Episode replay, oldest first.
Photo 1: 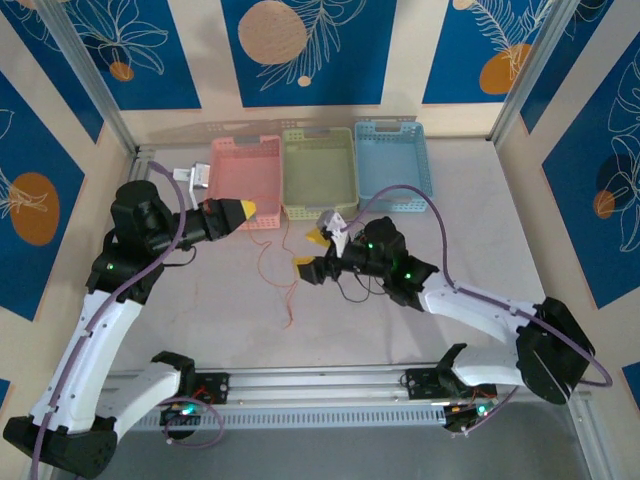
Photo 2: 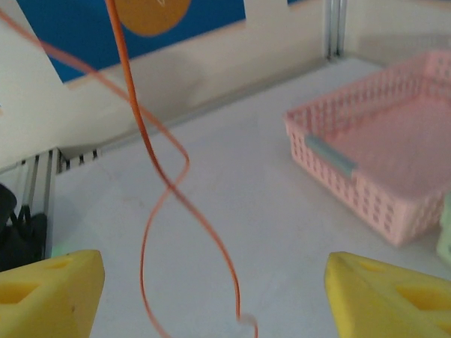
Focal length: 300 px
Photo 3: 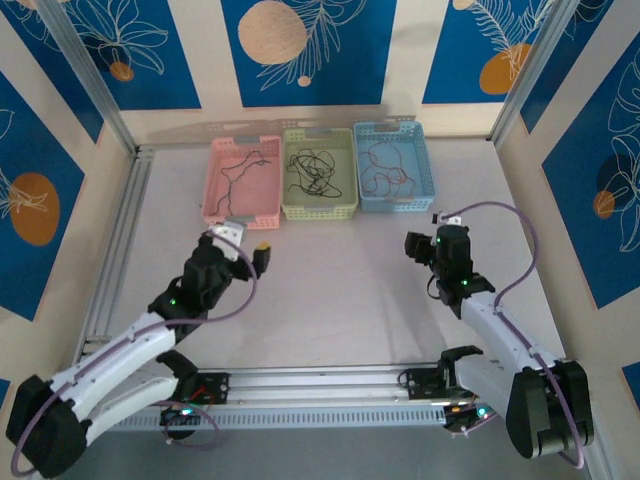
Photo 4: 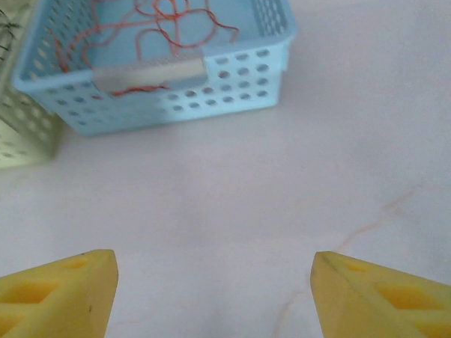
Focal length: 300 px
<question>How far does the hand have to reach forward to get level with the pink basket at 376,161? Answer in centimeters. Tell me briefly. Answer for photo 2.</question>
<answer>Close to 30.1 centimeters.</answer>
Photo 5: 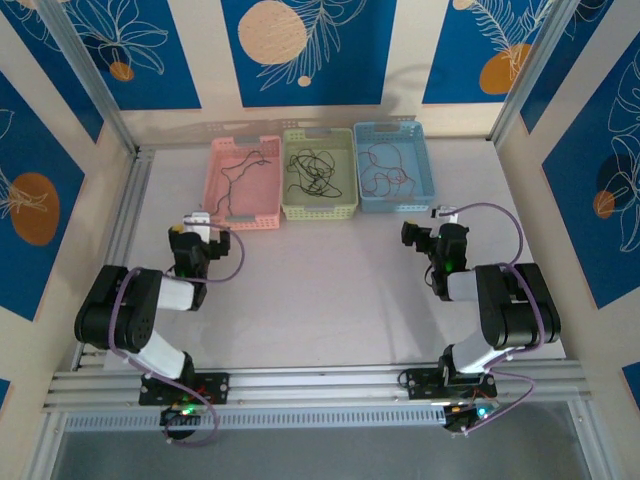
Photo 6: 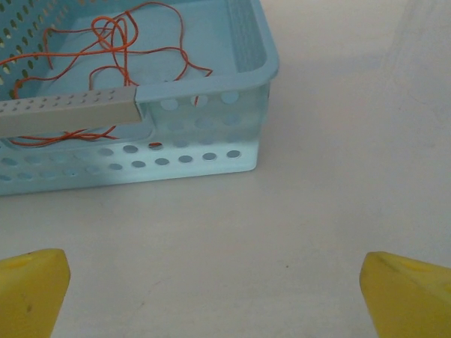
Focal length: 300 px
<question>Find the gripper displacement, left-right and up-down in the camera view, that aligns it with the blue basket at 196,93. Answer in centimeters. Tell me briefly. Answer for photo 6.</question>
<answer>Move 0.8 centimeters left and 4.1 centimeters up.</answer>
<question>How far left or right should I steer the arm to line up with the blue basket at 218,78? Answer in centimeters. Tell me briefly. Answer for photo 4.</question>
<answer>Estimate: 0.3 centimeters right.</answer>
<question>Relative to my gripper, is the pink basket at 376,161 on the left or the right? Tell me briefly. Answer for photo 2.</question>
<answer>Pretty sure it's right.</answer>
